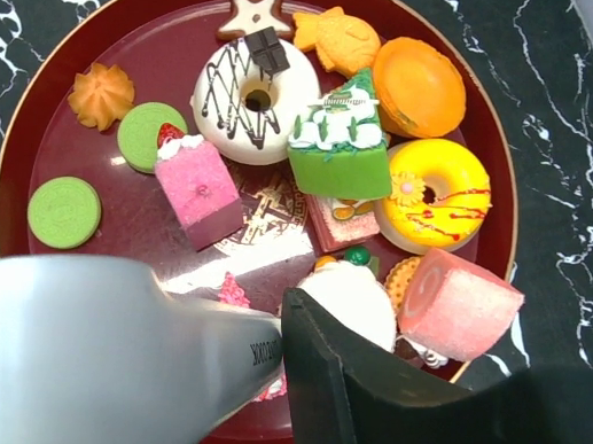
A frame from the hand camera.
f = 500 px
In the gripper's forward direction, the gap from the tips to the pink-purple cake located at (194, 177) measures 103 mm.
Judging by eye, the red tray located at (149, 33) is 328 mm from the camera.
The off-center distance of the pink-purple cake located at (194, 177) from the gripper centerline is 7 mm left.
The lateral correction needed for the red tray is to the left.
